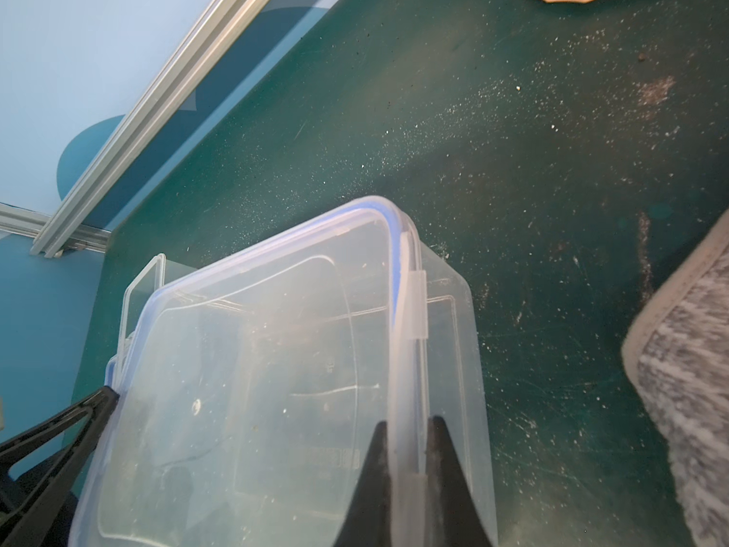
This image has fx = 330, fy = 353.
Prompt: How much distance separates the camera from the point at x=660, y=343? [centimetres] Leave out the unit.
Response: 10.9

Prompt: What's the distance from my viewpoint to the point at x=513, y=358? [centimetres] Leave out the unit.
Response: 16.0

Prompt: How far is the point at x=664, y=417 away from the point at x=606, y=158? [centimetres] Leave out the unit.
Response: 11.0

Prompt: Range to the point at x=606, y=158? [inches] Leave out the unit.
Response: 5.8

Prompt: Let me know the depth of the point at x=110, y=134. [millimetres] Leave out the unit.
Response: 536

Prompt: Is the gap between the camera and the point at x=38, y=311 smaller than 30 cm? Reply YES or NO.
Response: NO.

